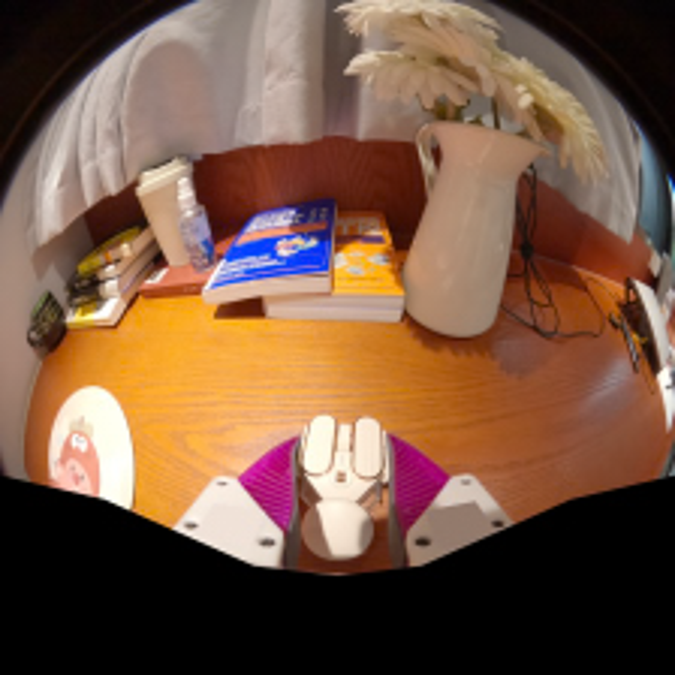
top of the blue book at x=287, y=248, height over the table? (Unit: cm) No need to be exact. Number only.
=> 6
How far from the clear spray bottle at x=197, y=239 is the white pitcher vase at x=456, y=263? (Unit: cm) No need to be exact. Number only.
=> 30
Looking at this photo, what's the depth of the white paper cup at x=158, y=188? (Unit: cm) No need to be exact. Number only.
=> 23
